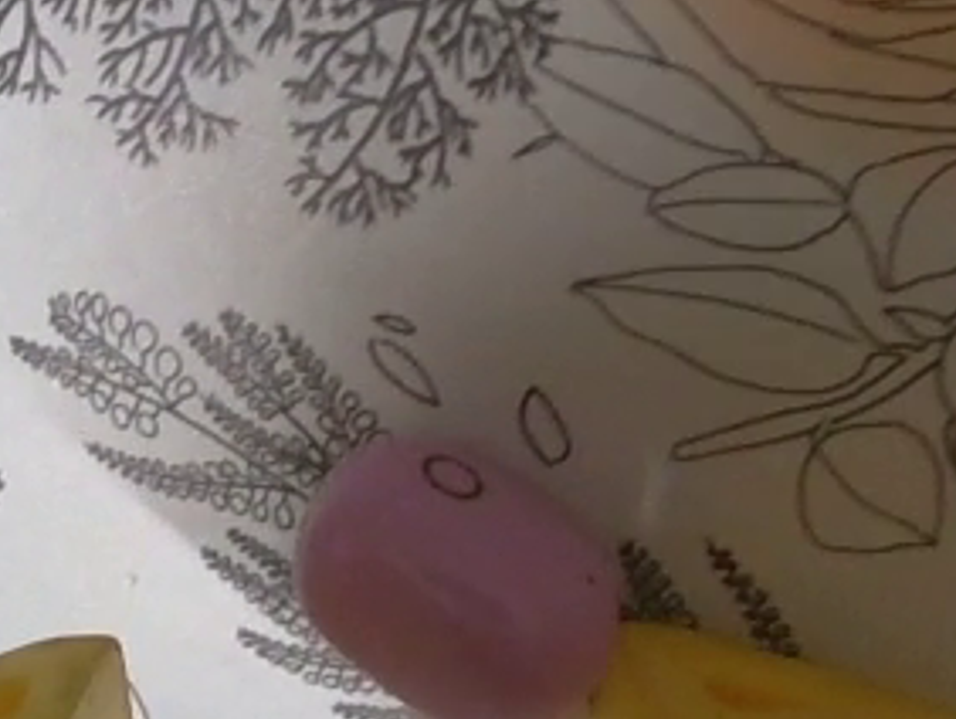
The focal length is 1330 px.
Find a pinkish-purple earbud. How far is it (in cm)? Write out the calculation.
Position in the image: (455, 581)
Edges: (317, 499), (600, 679)
Span in pixels = √((600 - 317)² + (679 - 499)²) = 335 px
Real span ≈ 2.2 cm
Distance from the camera = focal length × real span / span in pixels = 1330 × 2.2 / 335 = 8.7 cm
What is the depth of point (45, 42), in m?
0.095
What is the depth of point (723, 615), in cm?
8.8
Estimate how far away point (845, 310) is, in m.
0.079
